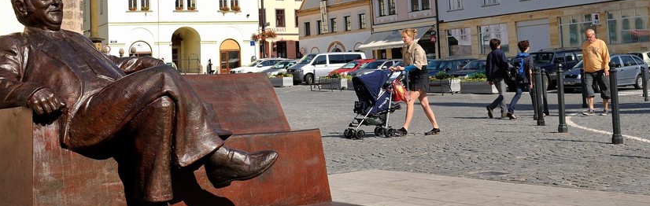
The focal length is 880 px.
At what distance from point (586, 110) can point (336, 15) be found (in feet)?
164

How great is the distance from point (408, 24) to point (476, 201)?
52.3 metres

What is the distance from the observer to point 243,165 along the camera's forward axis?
4425mm

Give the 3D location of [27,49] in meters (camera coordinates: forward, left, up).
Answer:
(4.57, 1.57, 0.28)

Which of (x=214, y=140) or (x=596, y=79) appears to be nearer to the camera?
(x=214, y=140)

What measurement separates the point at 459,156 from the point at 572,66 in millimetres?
20216

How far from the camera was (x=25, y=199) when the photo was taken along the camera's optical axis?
13.9 feet

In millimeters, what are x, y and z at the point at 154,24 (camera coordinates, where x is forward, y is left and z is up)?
(62619, 12201, 5609)

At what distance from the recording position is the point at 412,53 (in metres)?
14.3

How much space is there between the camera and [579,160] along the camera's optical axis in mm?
9477

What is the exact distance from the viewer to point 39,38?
4.63 meters

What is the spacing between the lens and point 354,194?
743cm

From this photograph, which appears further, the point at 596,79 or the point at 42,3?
the point at 596,79

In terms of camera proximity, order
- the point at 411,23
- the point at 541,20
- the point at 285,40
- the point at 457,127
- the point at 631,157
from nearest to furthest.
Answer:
the point at 631,157
the point at 457,127
the point at 541,20
the point at 411,23
the point at 285,40

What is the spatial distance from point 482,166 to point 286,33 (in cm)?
7066

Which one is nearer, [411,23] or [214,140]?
[214,140]

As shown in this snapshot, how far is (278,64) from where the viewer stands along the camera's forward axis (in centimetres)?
5055

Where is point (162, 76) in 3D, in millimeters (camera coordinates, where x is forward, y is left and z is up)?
(4208, 783, 127)

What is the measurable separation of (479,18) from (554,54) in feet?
71.0

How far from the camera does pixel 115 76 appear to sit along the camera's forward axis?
4.60 meters

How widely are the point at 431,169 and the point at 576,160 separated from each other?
1.57m

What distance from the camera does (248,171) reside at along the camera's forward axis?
4.44m

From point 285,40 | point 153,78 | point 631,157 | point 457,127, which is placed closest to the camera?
point 153,78
